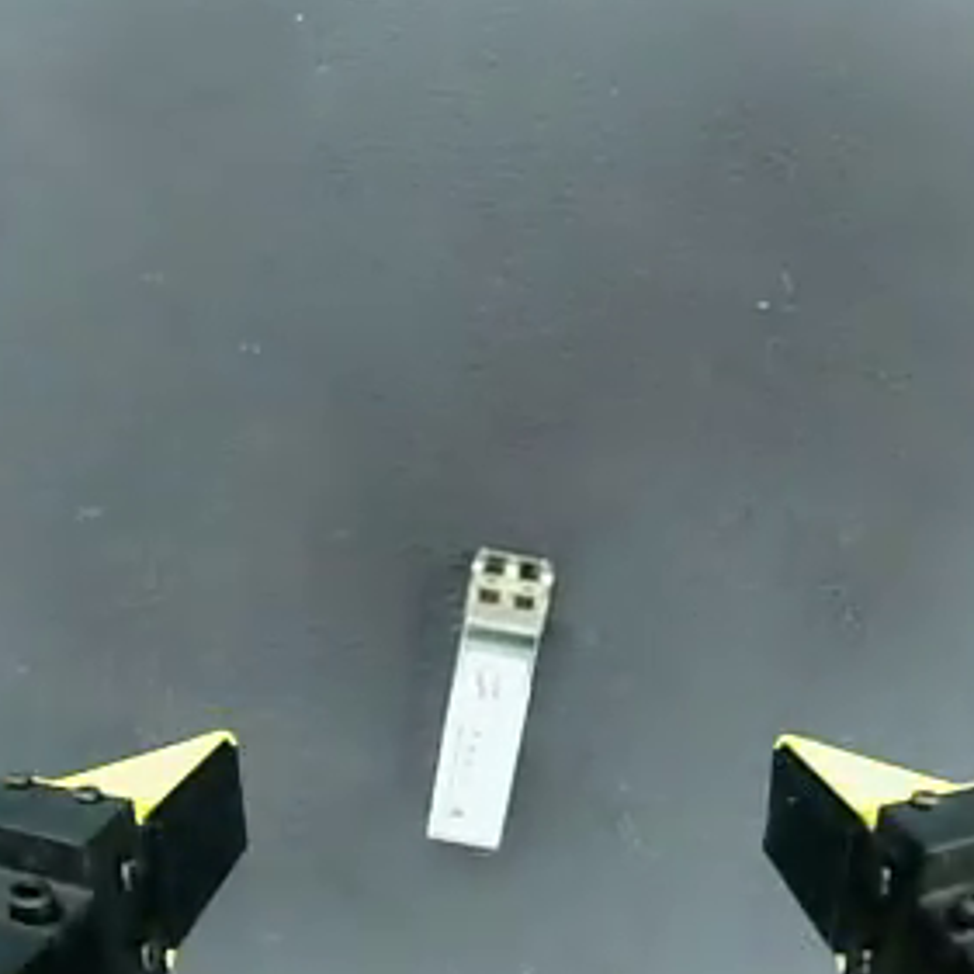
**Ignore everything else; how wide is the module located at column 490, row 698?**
About 1.4 cm

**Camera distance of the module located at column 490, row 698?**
About 12.3 cm

